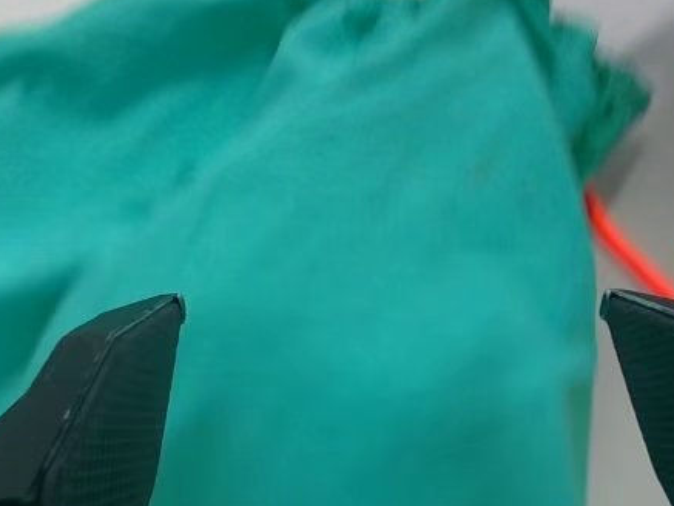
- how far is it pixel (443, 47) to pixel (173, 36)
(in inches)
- 4.1 in
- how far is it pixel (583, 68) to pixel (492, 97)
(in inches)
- 2.6 in
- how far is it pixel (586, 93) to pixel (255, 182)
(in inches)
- 5.1 in
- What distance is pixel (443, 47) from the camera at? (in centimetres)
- 21.2 cm
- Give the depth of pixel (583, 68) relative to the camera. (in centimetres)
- 23.5 cm
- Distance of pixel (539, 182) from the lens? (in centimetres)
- 17.2 cm
